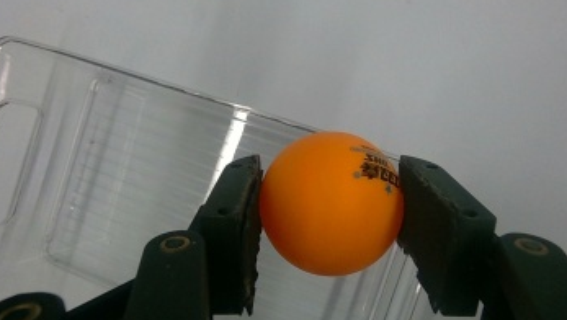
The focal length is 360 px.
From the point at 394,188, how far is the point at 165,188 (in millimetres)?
222

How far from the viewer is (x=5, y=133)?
311 mm

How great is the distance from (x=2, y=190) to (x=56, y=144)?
6.8 cm

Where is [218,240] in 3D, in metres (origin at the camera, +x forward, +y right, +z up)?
(0.071, -0.013, -0.016)

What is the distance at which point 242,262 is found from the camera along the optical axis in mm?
72

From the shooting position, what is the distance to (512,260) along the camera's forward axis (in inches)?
2.35

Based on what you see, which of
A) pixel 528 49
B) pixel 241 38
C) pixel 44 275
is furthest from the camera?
pixel 44 275

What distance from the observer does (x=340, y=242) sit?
0.077m

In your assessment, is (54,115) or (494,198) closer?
(494,198)

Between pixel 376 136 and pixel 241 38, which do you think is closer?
pixel 376 136

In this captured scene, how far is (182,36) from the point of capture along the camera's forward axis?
27.3 centimetres

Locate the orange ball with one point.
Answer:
[330,204]

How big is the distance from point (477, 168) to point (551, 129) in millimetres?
50

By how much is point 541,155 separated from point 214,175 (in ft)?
0.717

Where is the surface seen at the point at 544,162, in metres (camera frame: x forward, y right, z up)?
(0.216, 0.165, -0.002)

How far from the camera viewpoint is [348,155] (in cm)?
7.8

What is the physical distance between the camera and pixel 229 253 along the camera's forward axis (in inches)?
2.79

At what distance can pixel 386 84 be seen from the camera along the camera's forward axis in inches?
9.37
